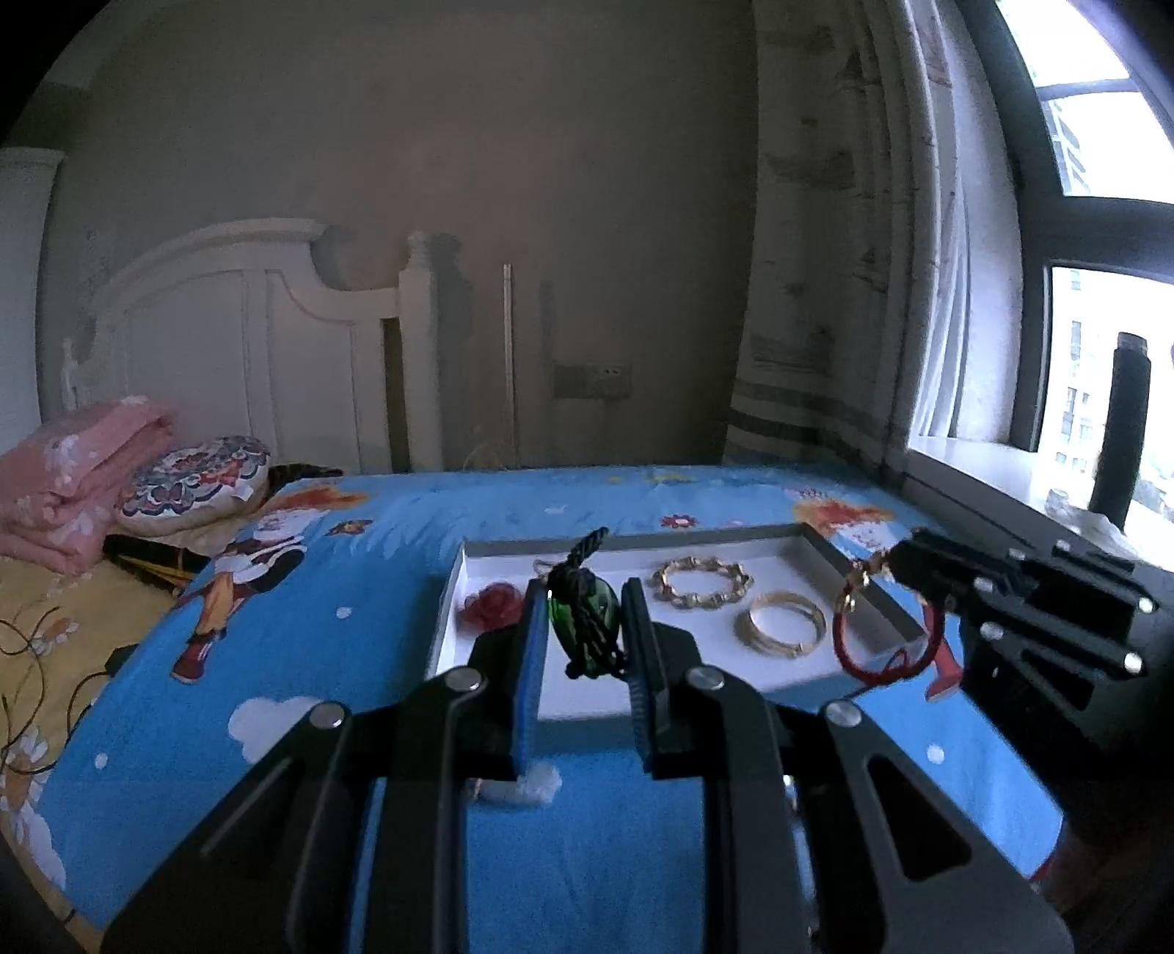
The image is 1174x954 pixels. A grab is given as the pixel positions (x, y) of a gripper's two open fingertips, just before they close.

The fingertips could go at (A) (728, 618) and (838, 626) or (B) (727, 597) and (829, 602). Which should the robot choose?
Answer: A

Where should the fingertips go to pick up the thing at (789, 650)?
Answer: [[732, 613], [840, 642]]

